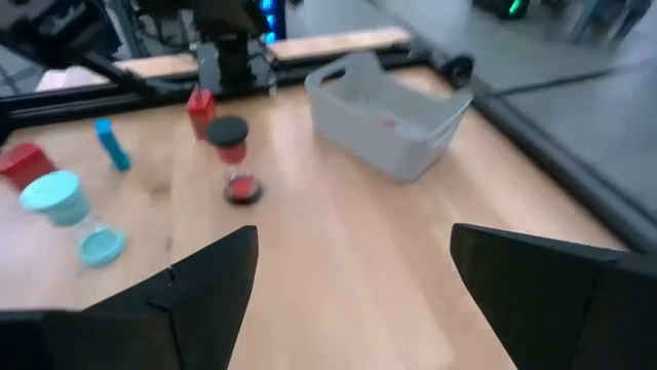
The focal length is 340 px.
the black round cap located at (227, 127) depth: 13.8 in
